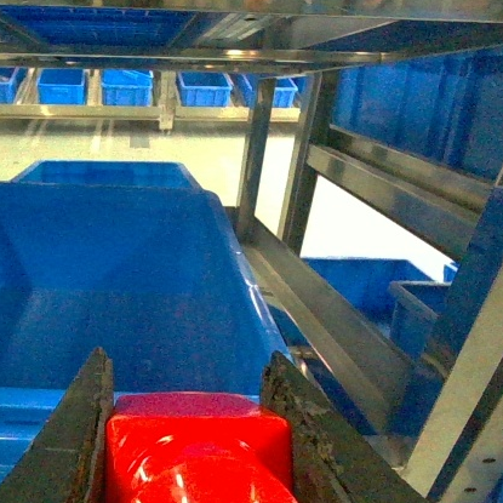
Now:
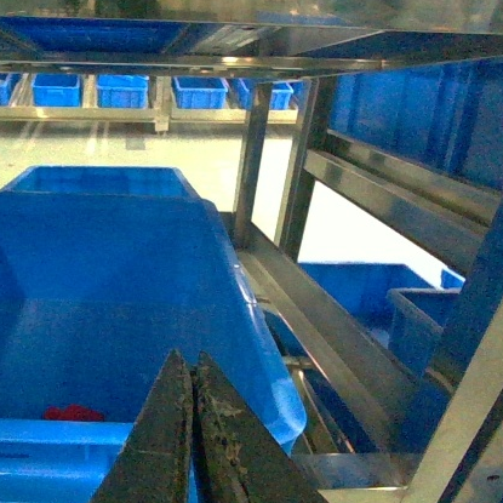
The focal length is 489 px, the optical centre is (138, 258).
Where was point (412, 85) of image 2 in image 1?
[414, 79]
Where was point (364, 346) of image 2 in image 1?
[365, 336]
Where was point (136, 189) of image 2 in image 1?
[141, 182]
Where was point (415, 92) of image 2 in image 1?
[416, 87]
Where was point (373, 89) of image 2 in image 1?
[376, 83]
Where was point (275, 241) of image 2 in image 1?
[278, 236]
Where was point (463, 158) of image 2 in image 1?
[463, 151]
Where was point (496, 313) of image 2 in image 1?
[489, 295]
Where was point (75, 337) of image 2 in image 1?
[81, 325]
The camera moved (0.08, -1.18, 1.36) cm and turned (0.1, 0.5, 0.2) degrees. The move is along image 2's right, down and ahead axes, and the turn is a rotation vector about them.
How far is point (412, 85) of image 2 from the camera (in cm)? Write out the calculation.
In image 1: (414, 79)
Lens distortion: small
Corrected for the turn = (414, 79) rotated by (-0.1, -0.5, -0.2) degrees = (408, 80)
Parallax in y = 80 - 85 = -5 px, too small to triangulate
Depth by eye ≈ 75.7 cm
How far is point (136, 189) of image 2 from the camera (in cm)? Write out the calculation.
In image 1: (141, 182)
Lens distortion: small
Corrected for the turn = (141, 182) rotated by (-0.1, -0.5, -0.2) degrees = (136, 183)
Parallax in y = 183 - 189 = -6 px, too small to triangulate
Depth by eye ≈ 107.3 cm
